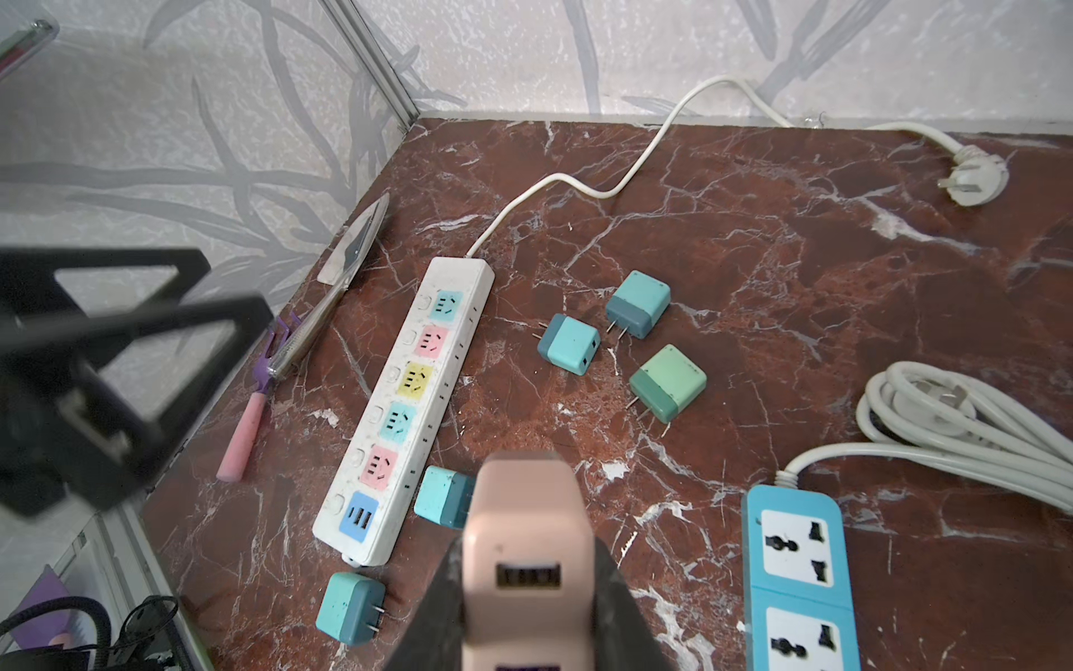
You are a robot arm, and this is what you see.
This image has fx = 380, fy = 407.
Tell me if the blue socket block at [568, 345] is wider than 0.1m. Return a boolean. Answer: False
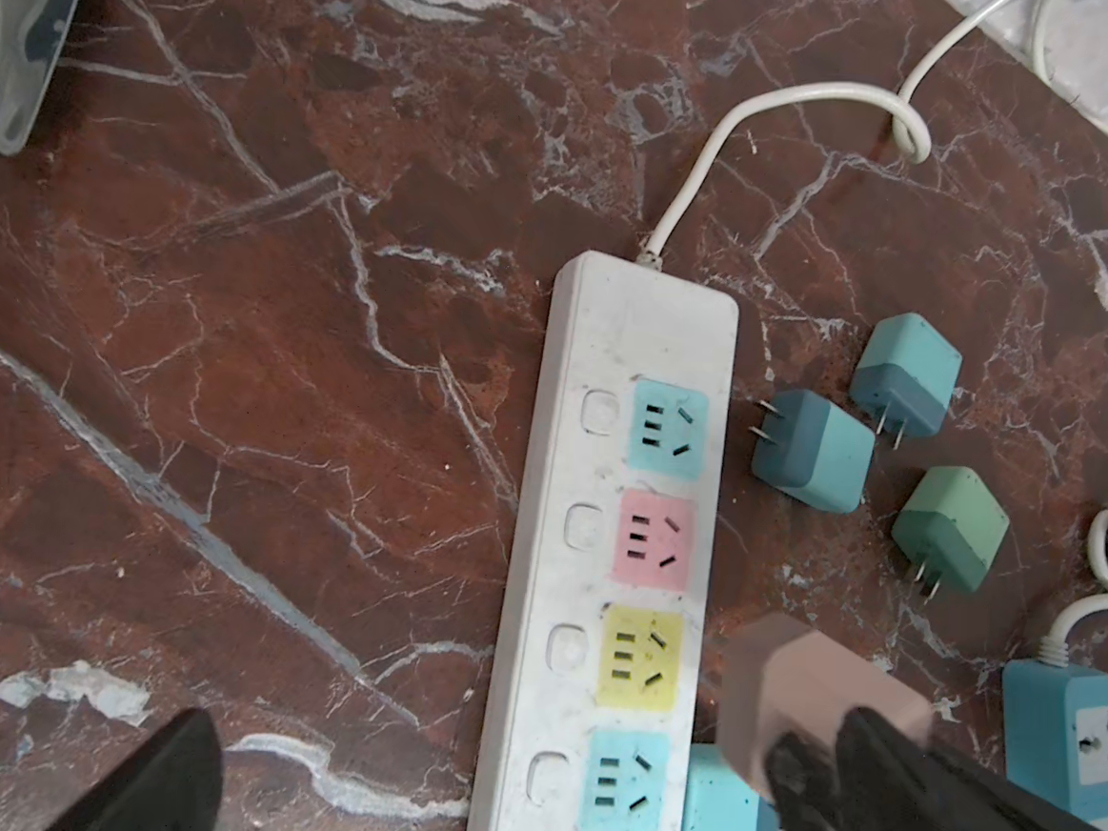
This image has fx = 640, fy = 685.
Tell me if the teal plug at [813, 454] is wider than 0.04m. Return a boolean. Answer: True
